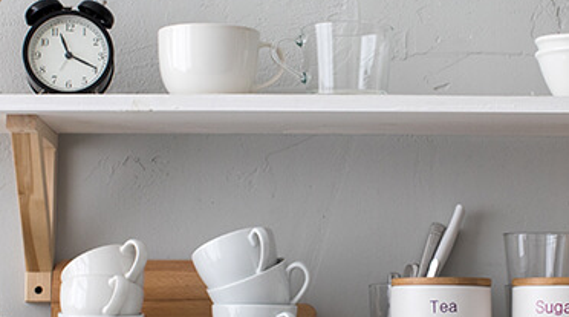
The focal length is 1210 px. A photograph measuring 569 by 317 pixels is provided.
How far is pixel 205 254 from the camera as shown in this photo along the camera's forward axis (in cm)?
124

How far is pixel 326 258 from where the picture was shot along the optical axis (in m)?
1.38

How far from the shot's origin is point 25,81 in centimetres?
141

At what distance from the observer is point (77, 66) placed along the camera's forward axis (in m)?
1.28

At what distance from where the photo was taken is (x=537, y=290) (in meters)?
1.20

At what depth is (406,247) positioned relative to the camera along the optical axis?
4.53 ft

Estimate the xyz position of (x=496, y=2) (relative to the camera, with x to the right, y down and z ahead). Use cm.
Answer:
(25, -18, 140)

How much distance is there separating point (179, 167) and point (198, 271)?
16 cm

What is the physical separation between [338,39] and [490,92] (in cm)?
25

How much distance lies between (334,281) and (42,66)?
0.40 meters

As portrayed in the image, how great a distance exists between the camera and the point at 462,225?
1377mm

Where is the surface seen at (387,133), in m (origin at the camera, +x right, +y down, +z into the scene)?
(0.12, -0.03, 1.38)

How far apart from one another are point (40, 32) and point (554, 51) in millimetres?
540

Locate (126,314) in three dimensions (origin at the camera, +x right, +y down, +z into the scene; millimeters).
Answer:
(-159, 157, 1235)

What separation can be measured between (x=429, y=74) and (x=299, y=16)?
0.17m

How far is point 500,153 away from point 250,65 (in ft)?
1.09

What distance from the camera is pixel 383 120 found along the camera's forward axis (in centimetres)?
126

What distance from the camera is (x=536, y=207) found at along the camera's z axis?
4.52ft
